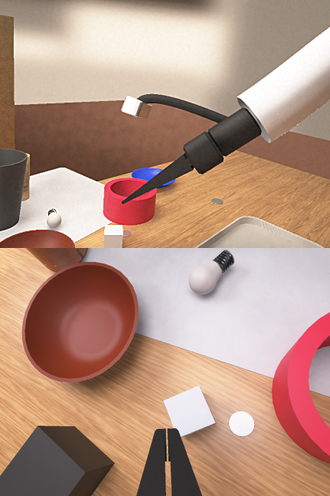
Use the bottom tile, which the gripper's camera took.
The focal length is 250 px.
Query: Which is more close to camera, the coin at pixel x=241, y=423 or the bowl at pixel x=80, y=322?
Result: The coin
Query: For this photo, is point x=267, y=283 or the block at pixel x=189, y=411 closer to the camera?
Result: The block at pixel x=189, y=411
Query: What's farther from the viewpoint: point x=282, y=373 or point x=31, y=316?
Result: Point x=31, y=316
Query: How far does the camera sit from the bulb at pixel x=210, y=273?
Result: 7.9 in
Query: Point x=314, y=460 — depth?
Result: 6.9 in
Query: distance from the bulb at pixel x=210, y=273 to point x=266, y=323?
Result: 2.4 in
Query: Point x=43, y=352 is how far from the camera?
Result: 8.7 in
